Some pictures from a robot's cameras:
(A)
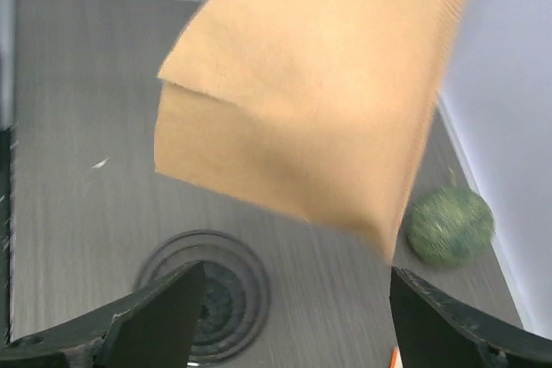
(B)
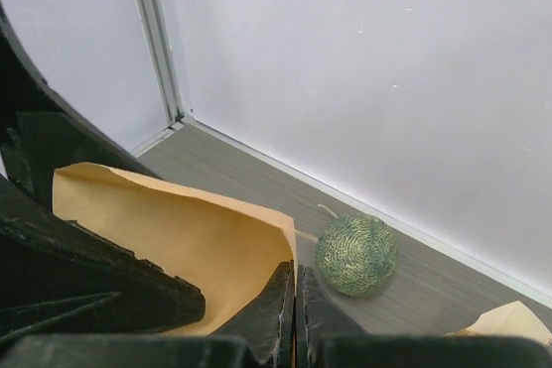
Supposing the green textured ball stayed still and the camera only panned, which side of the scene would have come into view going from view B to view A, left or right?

Left.

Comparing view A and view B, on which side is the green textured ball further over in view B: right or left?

Left.

